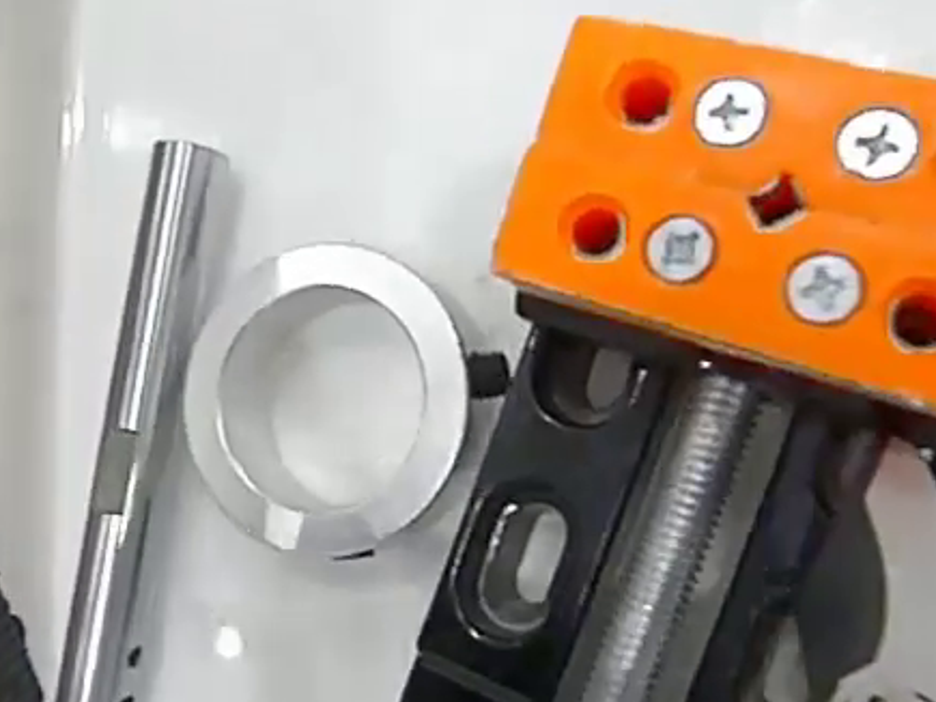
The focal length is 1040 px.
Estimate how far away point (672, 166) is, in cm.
11.5
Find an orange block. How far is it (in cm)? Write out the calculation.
Location: (883, 231)
Opposite edges: (756, 361), (842, 63)
Apparent size = sqrt((842 - 756)^2 + (361 - 63)^2) = 310 px
Actual size: about 3.3 cm
Distance from the camera = focal length * actual size / apparent size = 1040 * 3.3 / 310 = 11.1 cm
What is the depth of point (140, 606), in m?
0.184
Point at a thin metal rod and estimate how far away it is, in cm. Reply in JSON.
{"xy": [136, 438], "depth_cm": 18.3}
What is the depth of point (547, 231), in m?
0.121
